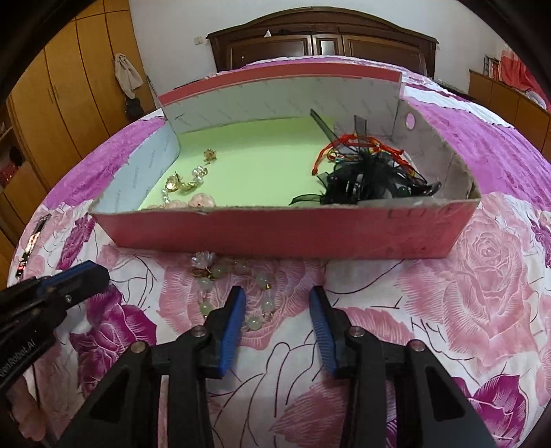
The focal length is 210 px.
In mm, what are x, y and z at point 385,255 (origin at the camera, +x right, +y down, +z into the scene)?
(61, 9, 107)

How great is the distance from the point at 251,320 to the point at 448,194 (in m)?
0.145

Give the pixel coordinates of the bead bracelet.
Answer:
[263,279]

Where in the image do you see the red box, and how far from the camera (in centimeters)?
[286, 237], 10.1 centimeters

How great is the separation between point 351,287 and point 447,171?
11.1cm

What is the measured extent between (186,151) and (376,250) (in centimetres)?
24.0

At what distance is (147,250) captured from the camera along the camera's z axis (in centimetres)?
13.8

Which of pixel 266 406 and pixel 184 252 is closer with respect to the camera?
pixel 266 406

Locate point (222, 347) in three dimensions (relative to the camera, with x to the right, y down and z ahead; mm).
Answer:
(-21, 41, 72)

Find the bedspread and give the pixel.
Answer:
(482,293)

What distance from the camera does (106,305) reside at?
11.0 cm

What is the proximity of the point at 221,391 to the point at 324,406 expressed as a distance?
4.6 centimetres

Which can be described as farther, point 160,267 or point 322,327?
point 160,267

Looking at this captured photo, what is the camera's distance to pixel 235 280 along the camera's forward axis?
0.381 feet

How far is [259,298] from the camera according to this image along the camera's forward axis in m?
0.107

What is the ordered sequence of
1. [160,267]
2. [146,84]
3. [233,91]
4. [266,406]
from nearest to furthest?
[266,406] < [160,267] < [233,91] < [146,84]

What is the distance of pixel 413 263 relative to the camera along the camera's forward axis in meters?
0.104

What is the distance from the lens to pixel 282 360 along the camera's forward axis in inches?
3.32

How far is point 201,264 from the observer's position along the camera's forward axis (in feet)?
0.398

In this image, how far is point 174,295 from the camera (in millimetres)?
113
